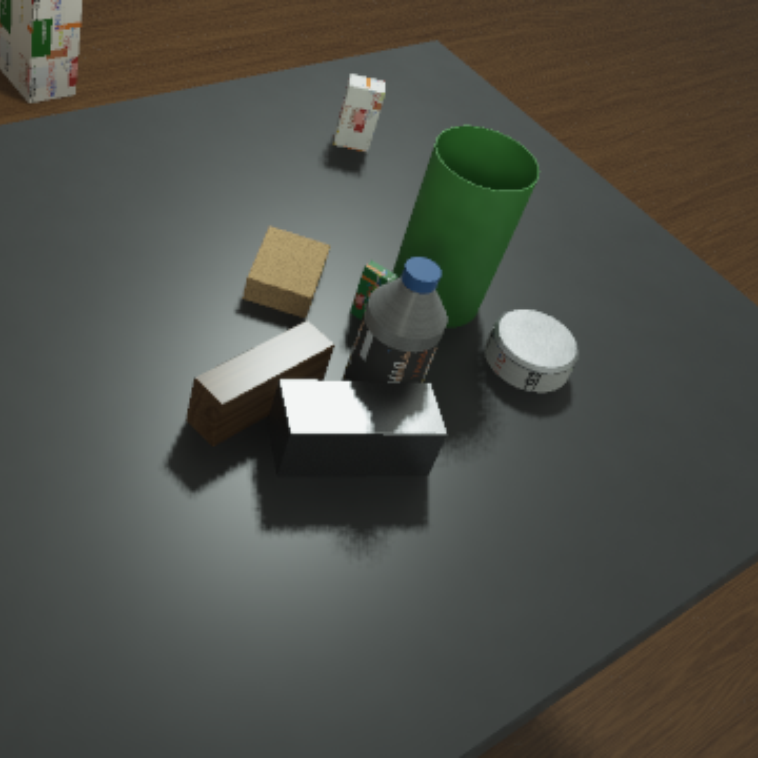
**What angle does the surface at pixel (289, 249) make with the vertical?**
90°

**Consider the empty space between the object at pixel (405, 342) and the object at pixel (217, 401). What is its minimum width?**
1.6 cm

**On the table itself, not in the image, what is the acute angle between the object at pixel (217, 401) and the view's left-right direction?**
46°

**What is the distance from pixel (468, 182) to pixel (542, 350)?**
18.0 cm

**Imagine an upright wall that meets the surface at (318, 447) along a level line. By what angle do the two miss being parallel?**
0°

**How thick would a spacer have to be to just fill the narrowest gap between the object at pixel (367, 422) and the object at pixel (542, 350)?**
11.5 cm

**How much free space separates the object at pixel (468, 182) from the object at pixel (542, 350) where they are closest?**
2.7 cm

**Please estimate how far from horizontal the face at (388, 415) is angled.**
0°

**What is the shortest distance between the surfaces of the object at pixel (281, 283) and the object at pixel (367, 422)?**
13.1 cm

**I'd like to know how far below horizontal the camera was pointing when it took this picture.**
43°

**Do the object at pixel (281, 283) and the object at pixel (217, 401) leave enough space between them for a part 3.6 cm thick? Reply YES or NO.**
YES

